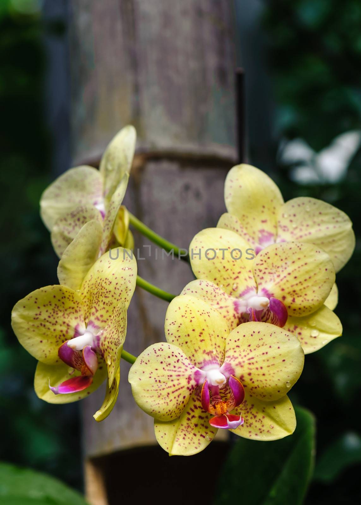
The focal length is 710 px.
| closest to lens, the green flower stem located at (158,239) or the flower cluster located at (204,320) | flower cluster |
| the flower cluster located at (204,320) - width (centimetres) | 15.7 |
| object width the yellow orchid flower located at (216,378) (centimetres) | 7.6 |
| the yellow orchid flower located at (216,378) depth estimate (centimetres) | 31.2 |
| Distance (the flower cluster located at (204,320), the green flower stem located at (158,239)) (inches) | 3.1 |
